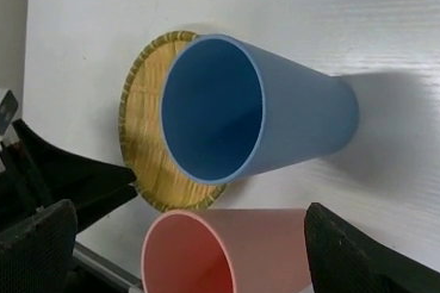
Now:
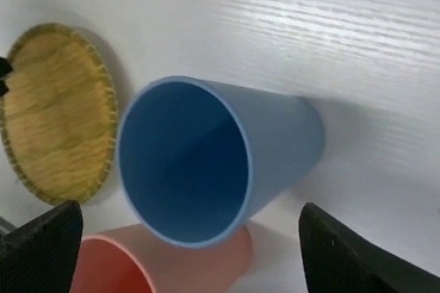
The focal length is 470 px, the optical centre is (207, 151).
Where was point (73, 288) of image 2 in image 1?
[152, 272]
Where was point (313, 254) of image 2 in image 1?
on the gripper
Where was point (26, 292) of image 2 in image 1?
on the gripper
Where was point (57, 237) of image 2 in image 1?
on the gripper
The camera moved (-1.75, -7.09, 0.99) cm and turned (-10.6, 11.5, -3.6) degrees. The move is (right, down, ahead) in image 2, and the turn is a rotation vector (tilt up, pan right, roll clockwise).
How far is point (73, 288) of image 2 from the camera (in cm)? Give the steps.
Match in image 1: (152, 272)
Lens distortion: small
Corrected for the turn = (152, 272) rotated by (10.6, -11.5, 3.6) degrees = (51, 179)
Disparity in y = 179 - 288 = -109 px
Pixels from centre = 179 - 151 = 28 px
Depth = (focal length * move down - pixels from centre * move ahead) / disparity = (470 * (-7.09) - 28 * 0.99) / (-109) = (-3332.3 - 27.72) / (-109) = -3360.02 / (-109) = 30.8 cm
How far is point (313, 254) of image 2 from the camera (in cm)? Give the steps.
Match in image 1: it moves with the camera, so can't triangulate
Depth by eye ~ 13.0 cm
